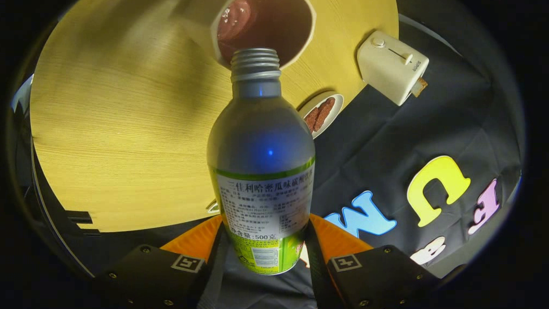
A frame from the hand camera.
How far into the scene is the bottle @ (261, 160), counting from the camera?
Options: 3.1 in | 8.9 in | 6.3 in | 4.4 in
3.1 in
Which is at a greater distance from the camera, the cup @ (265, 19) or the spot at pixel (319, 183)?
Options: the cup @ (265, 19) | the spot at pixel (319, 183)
the spot at pixel (319, 183)
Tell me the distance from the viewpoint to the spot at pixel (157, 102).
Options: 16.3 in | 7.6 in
7.6 in
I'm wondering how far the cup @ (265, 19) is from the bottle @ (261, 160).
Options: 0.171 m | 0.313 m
0.171 m
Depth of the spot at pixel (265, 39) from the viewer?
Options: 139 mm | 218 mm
139 mm
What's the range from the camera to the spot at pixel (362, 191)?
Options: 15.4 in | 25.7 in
25.7 in
